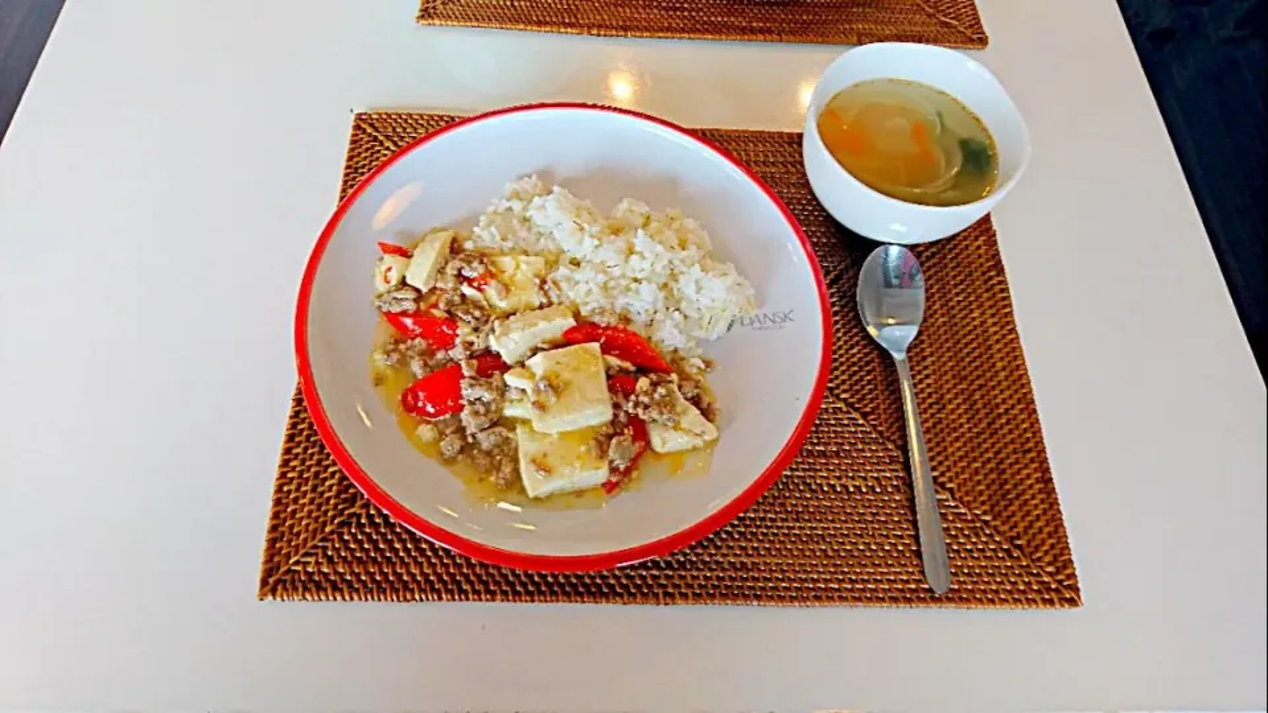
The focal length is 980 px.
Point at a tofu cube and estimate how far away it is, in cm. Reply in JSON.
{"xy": [559, 461], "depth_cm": 45.9}
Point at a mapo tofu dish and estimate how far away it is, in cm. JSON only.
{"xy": [554, 341], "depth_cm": 50.2}
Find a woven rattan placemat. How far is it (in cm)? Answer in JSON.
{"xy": [814, 495], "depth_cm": 49.4}
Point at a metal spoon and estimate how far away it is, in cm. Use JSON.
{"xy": [896, 336], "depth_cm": 53.3}
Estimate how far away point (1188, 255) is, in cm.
59.4
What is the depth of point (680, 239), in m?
0.527
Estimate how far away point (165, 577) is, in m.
0.464
